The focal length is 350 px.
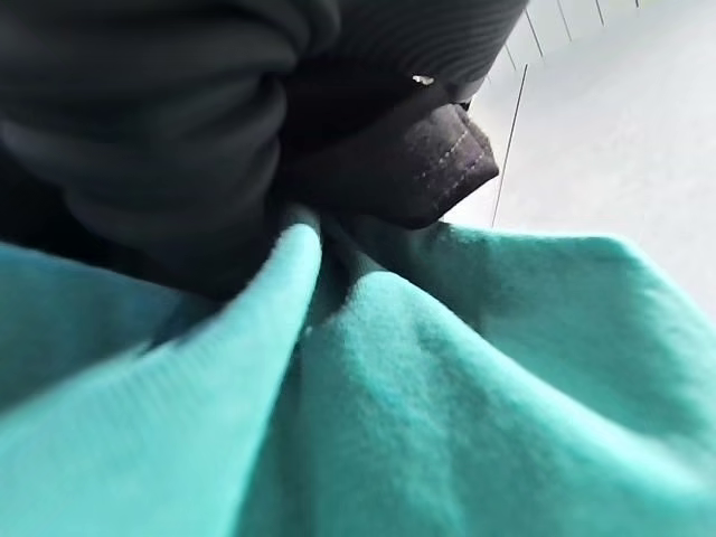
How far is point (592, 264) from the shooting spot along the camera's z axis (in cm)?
7.2

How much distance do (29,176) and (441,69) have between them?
0.350 feet

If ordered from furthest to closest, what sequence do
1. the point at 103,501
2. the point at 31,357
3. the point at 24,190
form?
1. the point at 24,190
2. the point at 31,357
3. the point at 103,501

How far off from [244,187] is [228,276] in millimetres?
21

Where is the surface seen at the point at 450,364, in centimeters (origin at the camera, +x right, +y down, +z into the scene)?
(1.9, 1.3, 5.9)

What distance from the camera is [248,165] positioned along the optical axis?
0.067 m

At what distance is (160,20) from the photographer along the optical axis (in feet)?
0.149

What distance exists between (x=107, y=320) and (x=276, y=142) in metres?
0.048

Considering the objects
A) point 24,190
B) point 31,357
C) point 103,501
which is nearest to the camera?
point 103,501

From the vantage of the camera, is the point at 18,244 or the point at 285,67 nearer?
the point at 285,67

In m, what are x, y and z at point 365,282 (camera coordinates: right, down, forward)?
(0.005, 0.000, 0.069)

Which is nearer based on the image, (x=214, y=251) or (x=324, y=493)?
(x=324, y=493)

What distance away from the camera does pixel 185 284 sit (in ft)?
0.257

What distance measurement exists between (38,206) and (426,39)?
0.105m

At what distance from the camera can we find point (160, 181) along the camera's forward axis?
0.062 metres

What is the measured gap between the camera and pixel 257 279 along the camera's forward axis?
68 millimetres

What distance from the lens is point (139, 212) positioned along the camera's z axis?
0.220 feet

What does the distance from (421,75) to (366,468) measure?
2.97 inches

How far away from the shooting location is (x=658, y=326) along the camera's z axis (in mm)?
63

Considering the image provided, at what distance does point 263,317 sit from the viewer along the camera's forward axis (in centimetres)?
6.2

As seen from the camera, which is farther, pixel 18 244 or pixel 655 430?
pixel 18 244

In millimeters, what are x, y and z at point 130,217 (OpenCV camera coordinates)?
(-40, -13, 68)

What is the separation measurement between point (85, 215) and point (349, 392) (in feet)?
0.198
